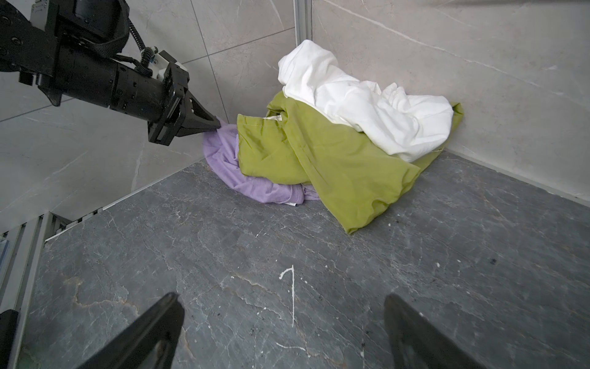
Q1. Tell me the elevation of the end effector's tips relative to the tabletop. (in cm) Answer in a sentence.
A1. The tips are 17.7 centimeters up.

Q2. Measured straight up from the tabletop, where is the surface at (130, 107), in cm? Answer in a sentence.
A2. It's 18.9 centimeters up.

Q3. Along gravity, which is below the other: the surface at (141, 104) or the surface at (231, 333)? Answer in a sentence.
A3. The surface at (231, 333) is lower.

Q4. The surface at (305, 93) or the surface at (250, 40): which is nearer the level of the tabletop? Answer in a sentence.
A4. It's the surface at (305, 93).

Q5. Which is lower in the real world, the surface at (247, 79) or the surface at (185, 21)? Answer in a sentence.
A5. It's the surface at (247, 79).

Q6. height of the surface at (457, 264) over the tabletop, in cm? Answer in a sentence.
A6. Its height is 0.0 centimeters.

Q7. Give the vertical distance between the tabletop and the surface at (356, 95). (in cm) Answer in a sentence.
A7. Its height is 11.5 centimeters.

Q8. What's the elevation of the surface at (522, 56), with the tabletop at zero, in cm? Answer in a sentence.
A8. It's 14.7 centimeters up.

